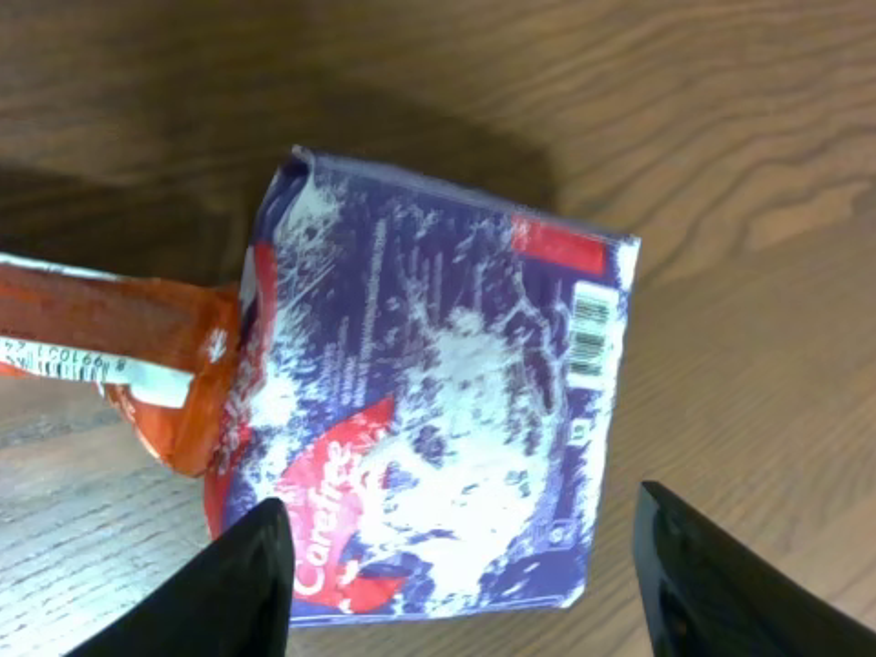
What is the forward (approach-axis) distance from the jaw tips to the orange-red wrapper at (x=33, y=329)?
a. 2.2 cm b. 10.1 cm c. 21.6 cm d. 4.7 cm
d. 4.7 cm
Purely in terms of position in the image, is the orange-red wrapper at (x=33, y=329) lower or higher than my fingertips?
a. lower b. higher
b. higher
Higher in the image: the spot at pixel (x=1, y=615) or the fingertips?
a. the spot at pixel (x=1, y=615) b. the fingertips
b. the fingertips
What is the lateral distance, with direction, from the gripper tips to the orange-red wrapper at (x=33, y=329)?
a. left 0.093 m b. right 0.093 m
a. left 0.093 m
